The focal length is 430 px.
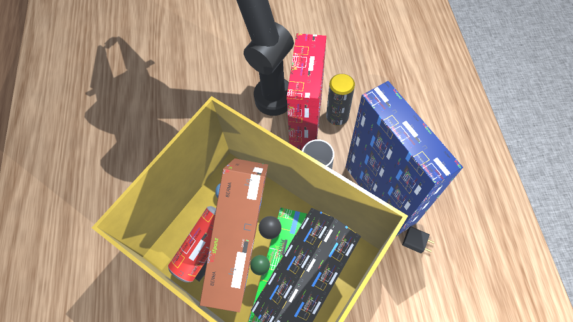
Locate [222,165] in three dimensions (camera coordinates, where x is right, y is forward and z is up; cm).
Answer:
(-14.4, 95.6, -1.1)

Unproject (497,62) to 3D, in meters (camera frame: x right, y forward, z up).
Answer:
(0.964, 1.956, 0.452)

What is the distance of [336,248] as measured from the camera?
693 millimetres

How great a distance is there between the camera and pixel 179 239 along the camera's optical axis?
2.909 feet

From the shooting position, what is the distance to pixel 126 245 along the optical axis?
789 mm

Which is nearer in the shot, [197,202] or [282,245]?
[282,245]

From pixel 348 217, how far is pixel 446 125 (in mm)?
353

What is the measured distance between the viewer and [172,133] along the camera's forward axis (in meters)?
0.999

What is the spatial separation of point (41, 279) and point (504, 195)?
0.975 meters

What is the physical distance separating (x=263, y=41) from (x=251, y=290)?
1.582ft

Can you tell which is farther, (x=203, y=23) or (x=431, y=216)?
(x=203, y=23)

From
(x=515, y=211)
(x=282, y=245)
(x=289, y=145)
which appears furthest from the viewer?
(x=515, y=211)

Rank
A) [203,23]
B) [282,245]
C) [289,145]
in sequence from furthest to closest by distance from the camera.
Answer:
1. [203,23]
2. [282,245]
3. [289,145]

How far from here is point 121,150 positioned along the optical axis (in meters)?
0.984

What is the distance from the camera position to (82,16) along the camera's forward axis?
1.164 meters

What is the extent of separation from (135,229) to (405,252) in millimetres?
527

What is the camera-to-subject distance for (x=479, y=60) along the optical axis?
6.443ft

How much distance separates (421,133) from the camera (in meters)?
0.658

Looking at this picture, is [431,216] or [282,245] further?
[431,216]

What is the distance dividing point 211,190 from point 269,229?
21.3cm

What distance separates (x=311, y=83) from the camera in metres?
0.786

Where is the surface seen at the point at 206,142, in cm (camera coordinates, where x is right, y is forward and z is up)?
(-15.7, 84.4, 3.7)

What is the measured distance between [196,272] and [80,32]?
0.766 metres
